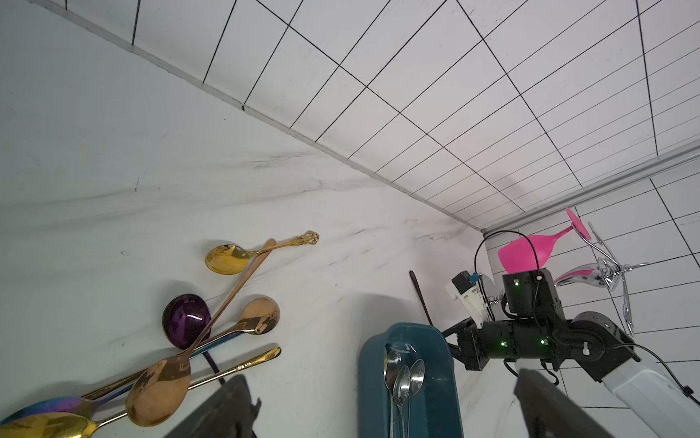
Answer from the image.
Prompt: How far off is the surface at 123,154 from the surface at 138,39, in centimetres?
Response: 13.9 cm

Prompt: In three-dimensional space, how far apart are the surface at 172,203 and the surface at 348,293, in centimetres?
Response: 25.4 cm

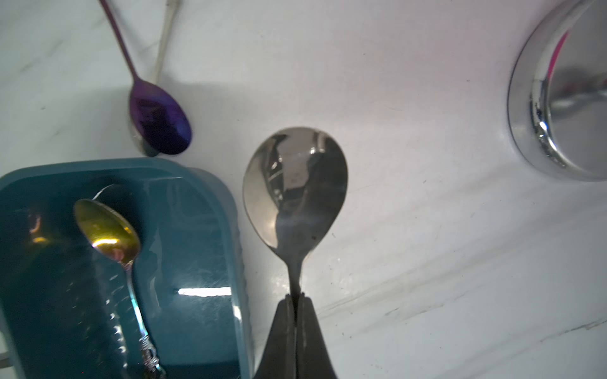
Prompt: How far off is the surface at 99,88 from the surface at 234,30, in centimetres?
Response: 12.6 cm

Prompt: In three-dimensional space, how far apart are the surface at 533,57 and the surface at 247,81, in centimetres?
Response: 23.4 cm

